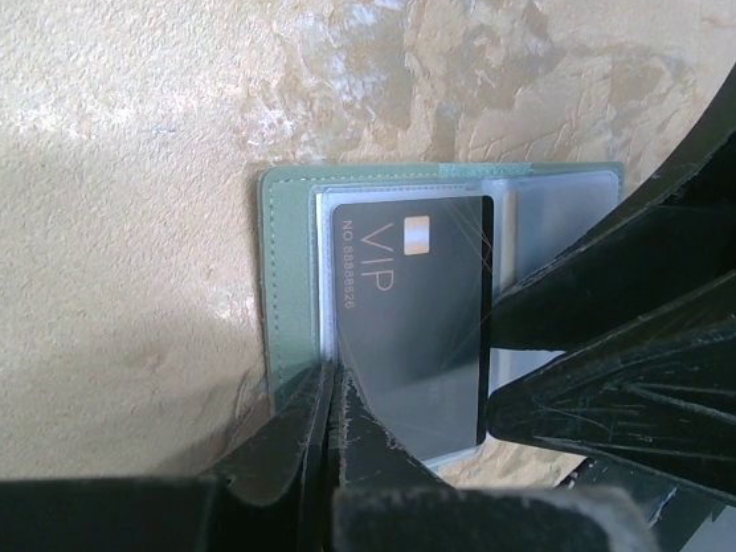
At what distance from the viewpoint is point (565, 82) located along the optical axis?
197 millimetres

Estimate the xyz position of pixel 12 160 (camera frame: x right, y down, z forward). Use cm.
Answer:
(-7.2, -2.3, 10.4)

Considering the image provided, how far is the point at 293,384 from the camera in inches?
5.66

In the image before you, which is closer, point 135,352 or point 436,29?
point 135,352

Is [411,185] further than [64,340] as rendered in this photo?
Yes

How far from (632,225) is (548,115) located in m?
0.06

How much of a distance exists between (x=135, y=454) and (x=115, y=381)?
20 mm

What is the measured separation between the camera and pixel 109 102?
0.11m

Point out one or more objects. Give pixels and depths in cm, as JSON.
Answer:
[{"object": "open grey-green bifold wallet", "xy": [285, 276], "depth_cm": 13.7}]

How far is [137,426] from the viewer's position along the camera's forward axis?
12.4 centimetres

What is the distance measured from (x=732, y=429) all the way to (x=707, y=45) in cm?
21.2

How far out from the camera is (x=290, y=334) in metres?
0.14

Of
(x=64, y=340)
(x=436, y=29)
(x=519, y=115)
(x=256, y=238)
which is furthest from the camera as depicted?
(x=519, y=115)

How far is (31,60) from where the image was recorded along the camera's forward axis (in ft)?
0.34

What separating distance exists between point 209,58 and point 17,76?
0.131 ft

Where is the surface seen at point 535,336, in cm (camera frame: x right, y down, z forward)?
(5.6, 2.0, 17.2)

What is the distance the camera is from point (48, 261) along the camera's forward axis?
4.31 inches

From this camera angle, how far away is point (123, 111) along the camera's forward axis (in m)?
0.11
